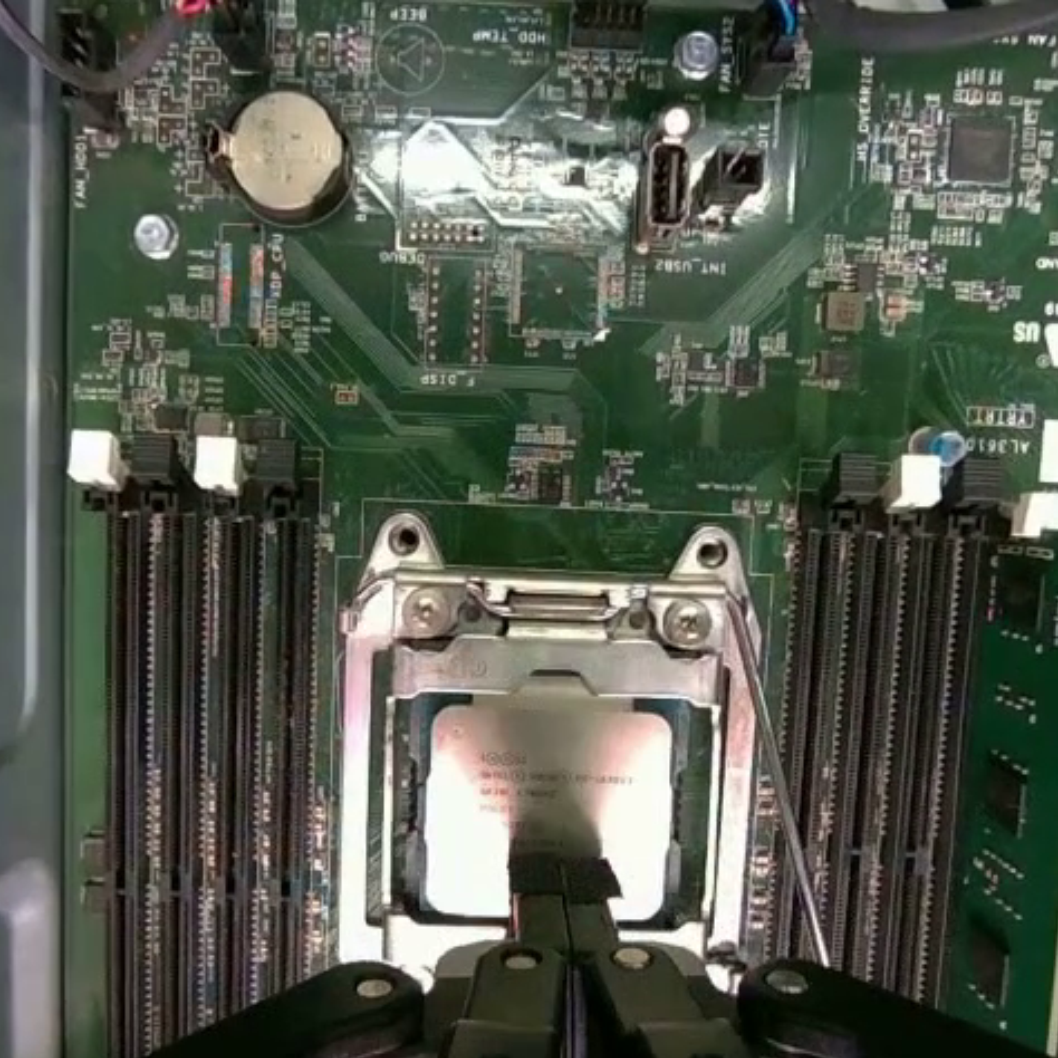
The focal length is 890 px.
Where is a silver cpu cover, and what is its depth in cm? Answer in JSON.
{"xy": [561, 713], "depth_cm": 15.6}
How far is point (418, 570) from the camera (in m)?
0.16
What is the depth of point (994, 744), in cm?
15.2
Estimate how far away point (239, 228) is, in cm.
15.7
